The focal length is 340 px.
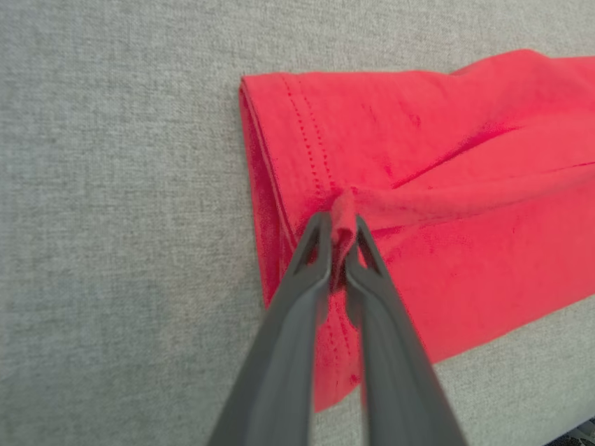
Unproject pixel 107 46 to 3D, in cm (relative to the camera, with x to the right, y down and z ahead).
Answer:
(-6.4, -6.0, 11.6)

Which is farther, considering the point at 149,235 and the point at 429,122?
the point at 429,122

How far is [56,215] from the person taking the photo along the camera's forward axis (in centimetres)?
10.8

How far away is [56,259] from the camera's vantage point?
4.23 inches

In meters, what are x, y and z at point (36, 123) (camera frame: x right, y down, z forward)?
(-0.080, -0.031, 0.108)

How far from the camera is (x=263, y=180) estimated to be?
12.8 cm

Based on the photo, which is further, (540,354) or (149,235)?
(540,354)

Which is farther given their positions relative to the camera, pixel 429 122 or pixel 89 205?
pixel 429 122

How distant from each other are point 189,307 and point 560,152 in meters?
0.196

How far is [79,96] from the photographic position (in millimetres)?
112

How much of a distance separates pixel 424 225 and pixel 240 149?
0.084 meters

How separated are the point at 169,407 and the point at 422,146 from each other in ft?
0.456

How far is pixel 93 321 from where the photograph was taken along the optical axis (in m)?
0.110

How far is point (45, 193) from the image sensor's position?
0.107 meters

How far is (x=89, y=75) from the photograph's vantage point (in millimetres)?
113

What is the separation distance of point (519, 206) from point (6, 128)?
21.3 cm

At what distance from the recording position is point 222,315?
0.123m

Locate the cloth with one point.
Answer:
(341, 220)
